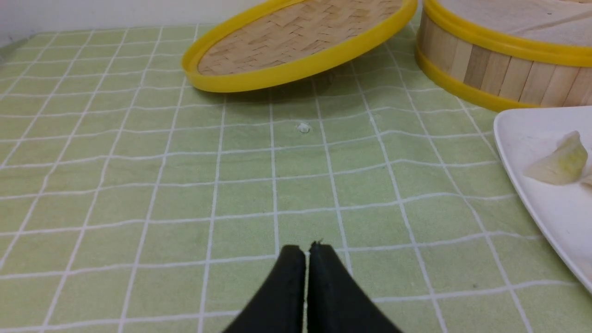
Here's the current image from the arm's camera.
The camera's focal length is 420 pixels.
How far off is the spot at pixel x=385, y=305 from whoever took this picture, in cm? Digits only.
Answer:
25.9
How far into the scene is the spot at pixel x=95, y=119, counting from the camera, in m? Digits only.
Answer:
0.420
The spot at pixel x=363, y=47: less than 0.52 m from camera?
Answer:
Yes
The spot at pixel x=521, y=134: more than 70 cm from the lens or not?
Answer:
No
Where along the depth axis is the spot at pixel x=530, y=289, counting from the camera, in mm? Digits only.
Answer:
262
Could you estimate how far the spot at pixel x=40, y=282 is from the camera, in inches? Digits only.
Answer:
10.9
